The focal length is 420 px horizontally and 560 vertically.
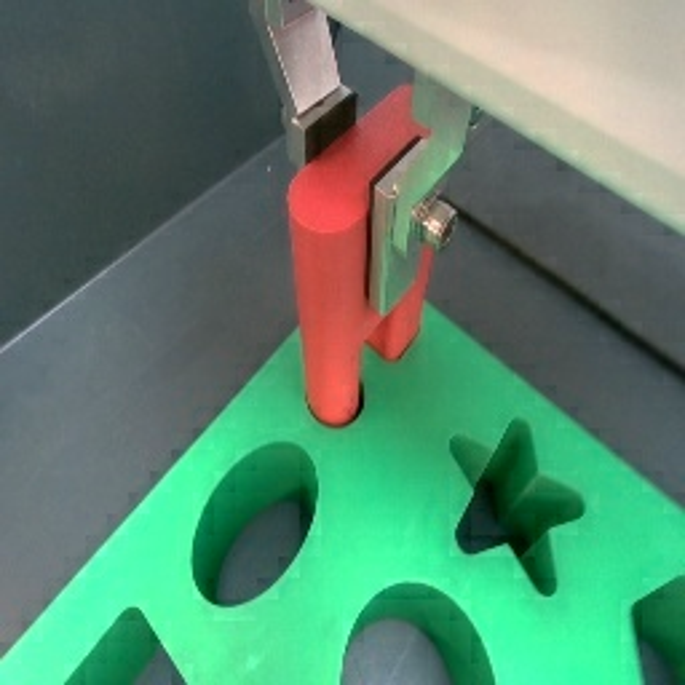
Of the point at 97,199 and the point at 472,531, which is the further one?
the point at 97,199

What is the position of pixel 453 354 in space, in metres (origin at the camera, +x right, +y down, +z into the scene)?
(0.058, 0.005, 0.206)

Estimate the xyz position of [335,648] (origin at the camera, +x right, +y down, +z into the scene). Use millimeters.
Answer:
(0, 80, 144)

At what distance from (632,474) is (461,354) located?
0.268 ft

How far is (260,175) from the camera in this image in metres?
0.34

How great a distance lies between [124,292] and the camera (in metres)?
0.28

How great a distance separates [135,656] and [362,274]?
14.8cm

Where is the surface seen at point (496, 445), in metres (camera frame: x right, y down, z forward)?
(0.071, 0.034, 0.184)

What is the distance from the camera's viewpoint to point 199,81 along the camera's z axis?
29.7 cm

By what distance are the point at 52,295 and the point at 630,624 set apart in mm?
331

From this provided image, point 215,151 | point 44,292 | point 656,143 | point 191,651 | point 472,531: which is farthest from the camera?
point 215,151

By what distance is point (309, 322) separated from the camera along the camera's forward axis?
14.0cm

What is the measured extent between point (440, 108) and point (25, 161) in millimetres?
246

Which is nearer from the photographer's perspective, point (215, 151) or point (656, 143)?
point (656, 143)

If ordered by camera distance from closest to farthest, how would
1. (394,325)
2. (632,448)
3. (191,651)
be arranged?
(191,651) < (394,325) < (632,448)

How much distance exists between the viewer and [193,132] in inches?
12.09

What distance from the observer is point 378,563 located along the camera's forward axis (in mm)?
158

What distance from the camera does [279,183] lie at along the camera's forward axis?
13.36 inches

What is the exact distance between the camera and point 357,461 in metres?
0.18

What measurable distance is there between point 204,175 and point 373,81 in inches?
5.91

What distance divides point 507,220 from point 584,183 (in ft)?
0.17

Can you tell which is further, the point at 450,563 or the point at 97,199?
the point at 97,199

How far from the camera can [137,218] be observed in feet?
0.97
